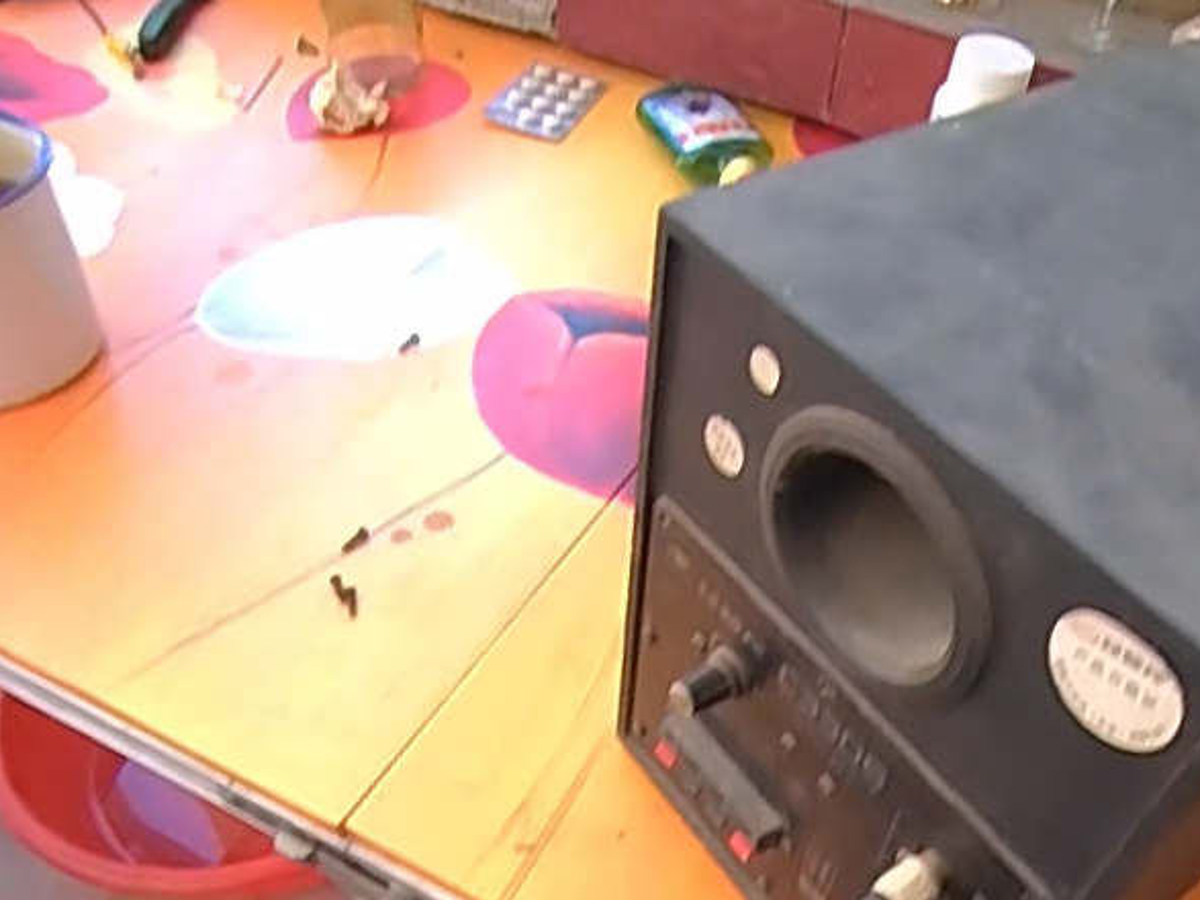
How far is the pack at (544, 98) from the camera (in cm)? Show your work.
Edge pixels: (484, 115), (605, 85)
Real size ≈ 8.1 cm
Apparent size = √((605 − 484)² + (115 − 85)²) = 125 px
Focal length ≈ 1140 px
Depth = focal length × real size / apparent size = 1140 × 8.1 / 125 = 73.9 cm
